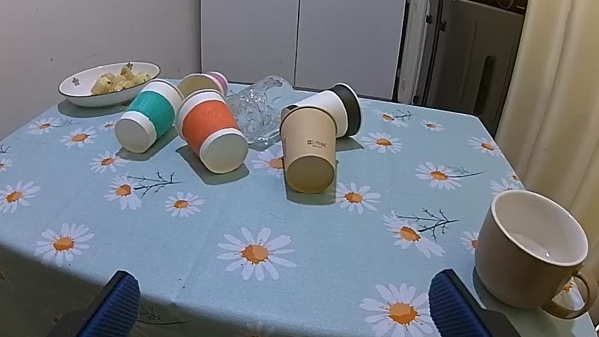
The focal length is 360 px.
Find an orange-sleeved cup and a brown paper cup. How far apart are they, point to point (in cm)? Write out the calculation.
Orange-sleeved cup: pixel (206, 124), depth ≈ 39.7 cm
Brown paper cup: pixel (307, 129), depth ≈ 38.9 cm
Gap across the image ≈ 11.3 cm
Depth gap = 39.7 - 38.9 = 0.8 cm
Total distance = sqrt(gap across the image^2 + depth gap^2) = sqrt(11.3^2 + 0.8^2) = 11.3 cm
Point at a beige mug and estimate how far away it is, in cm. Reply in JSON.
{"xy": [542, 264], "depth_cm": 20.7}
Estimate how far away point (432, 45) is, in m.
1.231
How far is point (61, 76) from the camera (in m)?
0.888
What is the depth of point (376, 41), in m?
1.600
